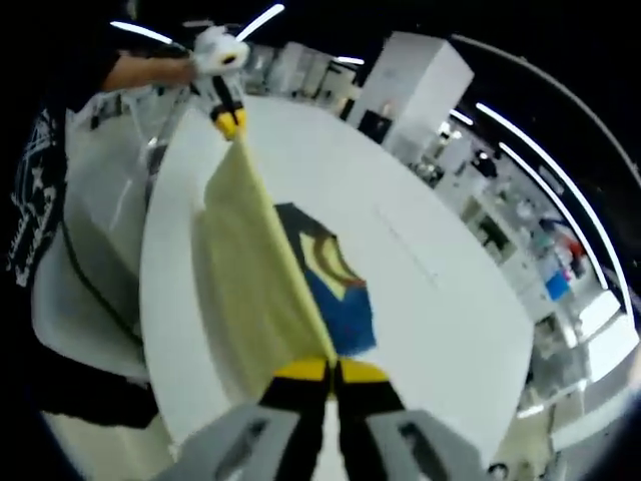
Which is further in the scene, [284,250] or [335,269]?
[335,269]

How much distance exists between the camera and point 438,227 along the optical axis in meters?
0.71

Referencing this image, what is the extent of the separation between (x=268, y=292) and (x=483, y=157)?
4779mm

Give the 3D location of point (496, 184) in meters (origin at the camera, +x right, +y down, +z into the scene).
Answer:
(4.085, -1.848, 3.698)

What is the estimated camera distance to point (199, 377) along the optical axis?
0.19 m

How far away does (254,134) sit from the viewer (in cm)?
67.2

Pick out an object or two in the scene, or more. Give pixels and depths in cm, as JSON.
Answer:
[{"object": "sheet", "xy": [250, 261], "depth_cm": 17.4}, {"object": "garment", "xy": [336, 291], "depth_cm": 35.0}]

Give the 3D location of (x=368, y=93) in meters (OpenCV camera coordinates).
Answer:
(0.583, -2.487, 2.377)

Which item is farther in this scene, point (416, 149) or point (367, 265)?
point (416, 149)

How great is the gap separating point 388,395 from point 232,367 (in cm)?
21.6

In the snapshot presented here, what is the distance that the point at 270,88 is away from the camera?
12.836ft

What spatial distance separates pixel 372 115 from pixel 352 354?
2.89 m

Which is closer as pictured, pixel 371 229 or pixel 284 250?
pixel 284 250

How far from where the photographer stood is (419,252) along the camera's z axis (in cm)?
54.2

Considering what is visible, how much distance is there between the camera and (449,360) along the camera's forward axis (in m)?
0.34

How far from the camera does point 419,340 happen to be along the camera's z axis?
349 millimetres

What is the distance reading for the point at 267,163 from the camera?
0.55 m

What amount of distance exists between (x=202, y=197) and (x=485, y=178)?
2675mm
